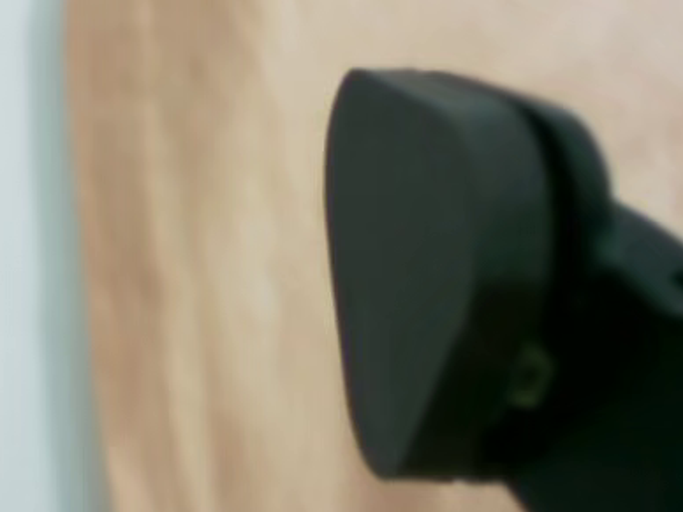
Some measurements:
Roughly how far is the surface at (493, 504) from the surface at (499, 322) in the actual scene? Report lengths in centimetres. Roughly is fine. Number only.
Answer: 16
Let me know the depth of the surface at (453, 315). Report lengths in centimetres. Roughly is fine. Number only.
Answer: 8
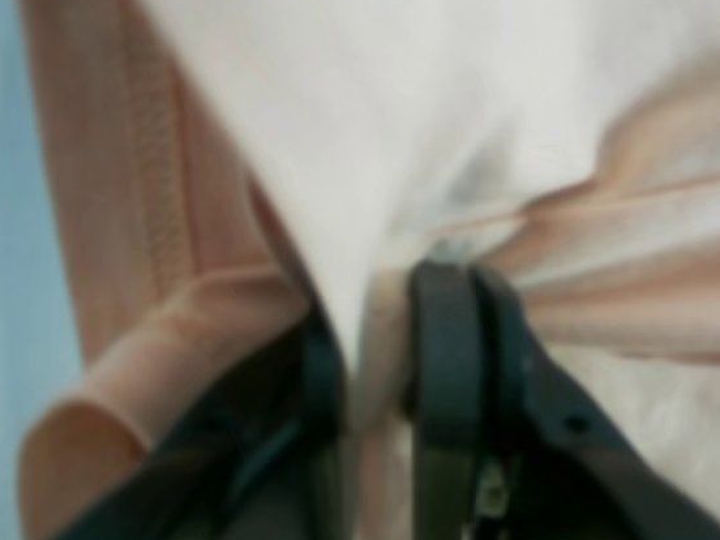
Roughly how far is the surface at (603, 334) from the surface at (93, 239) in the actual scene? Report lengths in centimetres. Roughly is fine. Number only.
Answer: 9
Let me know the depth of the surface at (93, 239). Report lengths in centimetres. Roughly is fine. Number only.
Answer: 11
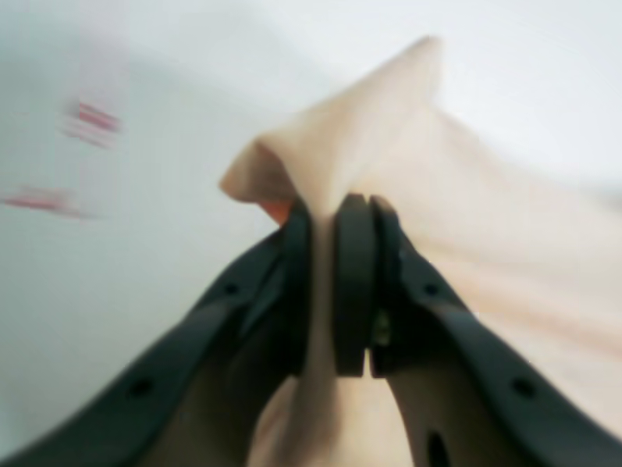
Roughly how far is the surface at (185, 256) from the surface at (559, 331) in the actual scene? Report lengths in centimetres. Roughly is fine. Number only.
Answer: 17
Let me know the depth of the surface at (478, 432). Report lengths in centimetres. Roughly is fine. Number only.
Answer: 6
